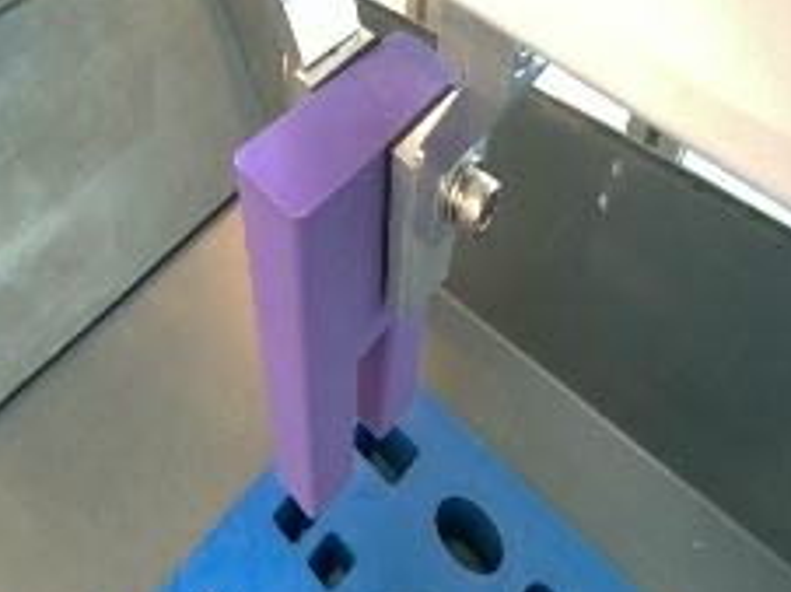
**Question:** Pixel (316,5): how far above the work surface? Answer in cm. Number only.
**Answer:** 31.1

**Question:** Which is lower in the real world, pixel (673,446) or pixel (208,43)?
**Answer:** pixel (673,446)

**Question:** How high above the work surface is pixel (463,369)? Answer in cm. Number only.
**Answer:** 0.0

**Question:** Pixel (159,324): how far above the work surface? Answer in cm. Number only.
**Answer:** 0.0

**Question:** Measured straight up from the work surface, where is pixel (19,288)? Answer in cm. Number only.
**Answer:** 4.6

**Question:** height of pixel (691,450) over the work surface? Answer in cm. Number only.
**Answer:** 2.3

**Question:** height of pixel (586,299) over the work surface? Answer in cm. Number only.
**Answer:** 6.4

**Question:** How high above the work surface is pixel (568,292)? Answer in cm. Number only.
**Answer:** 6.1

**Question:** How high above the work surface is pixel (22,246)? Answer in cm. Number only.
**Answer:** 6.3

